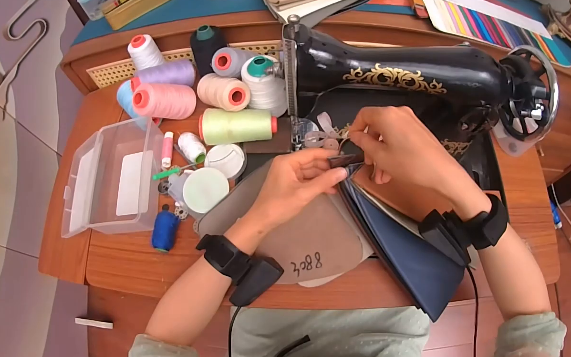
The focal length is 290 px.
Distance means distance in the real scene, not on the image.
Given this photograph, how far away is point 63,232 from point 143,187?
18.1 cm

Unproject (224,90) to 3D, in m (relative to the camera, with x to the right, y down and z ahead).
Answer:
(-0.083, -0.121, 0.382)

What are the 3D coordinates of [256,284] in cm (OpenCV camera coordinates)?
(-3.3, 12.1, 31.8)

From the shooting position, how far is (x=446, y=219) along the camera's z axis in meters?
0.260

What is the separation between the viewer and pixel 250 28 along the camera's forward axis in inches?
18.20

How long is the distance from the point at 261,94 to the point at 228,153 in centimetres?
9.9

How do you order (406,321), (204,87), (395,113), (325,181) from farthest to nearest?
(406,321) → (204,87) → (325,181) → (395,113)

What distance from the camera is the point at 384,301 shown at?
33.8 cm

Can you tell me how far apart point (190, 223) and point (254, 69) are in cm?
23.2

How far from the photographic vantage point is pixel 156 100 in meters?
0.373

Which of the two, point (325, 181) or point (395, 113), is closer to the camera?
point (395, 113)

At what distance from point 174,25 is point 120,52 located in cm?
14.5

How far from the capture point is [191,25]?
43.4 cm

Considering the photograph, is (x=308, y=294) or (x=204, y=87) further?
(x=204, y=87)

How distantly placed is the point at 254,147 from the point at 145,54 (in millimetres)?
255

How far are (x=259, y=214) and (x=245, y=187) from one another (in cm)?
8.6

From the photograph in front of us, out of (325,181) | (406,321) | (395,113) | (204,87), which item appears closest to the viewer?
(395,113)

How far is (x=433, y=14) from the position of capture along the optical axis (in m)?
0.396

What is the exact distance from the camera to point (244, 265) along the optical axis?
12.83 inches

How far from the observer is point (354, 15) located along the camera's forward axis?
16.25 inches

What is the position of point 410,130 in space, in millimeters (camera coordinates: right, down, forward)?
(114, -44, 248)

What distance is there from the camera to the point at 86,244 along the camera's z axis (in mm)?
391
